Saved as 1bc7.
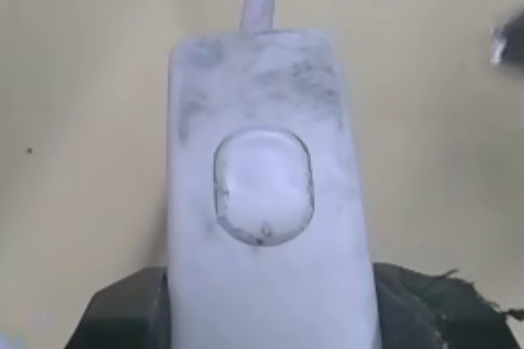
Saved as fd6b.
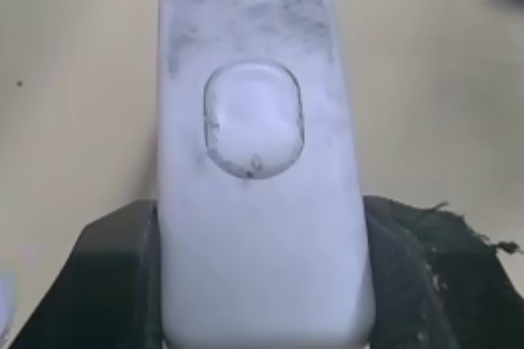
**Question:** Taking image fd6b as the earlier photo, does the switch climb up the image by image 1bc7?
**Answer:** No.

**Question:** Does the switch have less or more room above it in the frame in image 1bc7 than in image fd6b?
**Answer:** More.

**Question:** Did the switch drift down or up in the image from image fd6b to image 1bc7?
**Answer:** Down.

